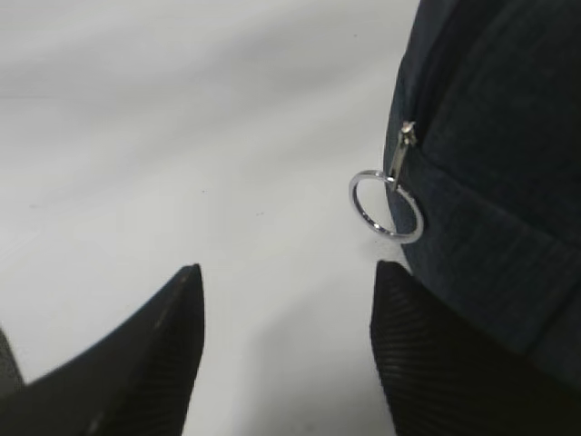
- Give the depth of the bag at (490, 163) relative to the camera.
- 4.3 inches
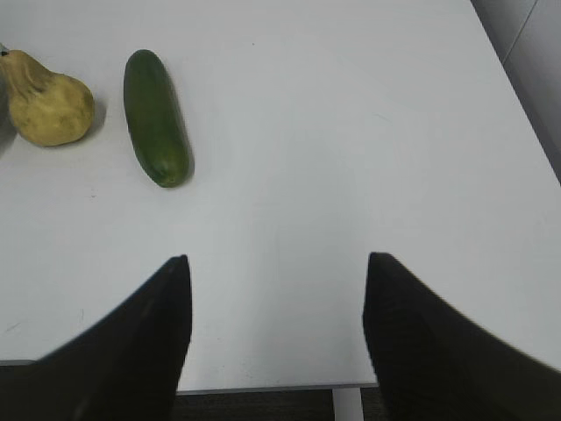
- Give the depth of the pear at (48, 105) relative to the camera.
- 15.0 inches
